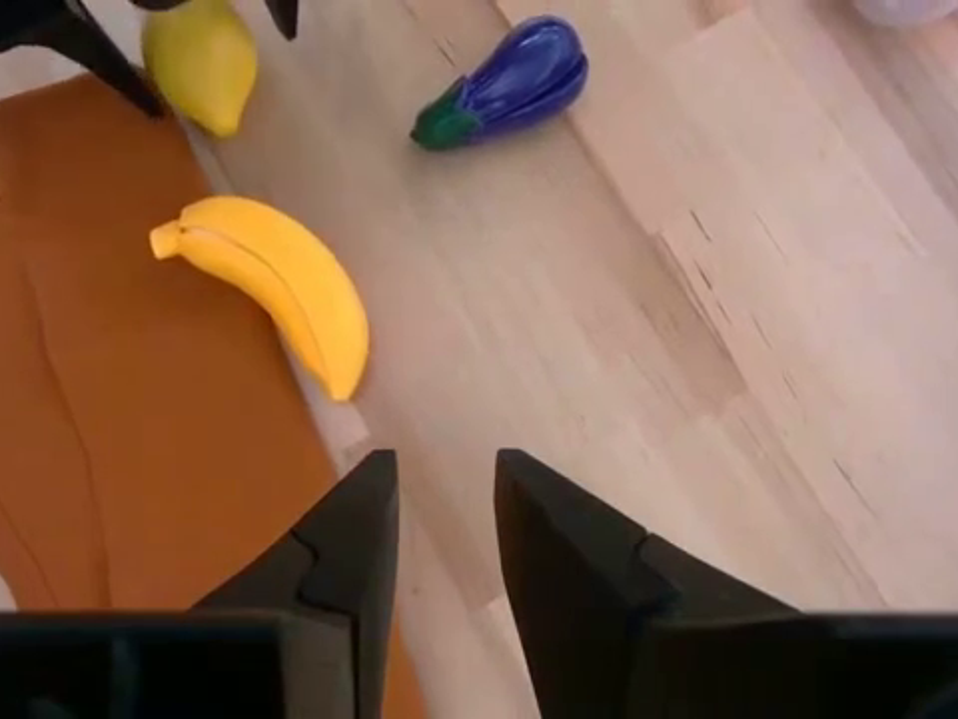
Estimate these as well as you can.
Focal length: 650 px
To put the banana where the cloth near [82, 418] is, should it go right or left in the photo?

left

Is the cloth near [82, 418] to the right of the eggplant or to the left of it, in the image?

left

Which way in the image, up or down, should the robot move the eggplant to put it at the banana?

down

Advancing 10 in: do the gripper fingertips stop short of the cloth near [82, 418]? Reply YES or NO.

NO

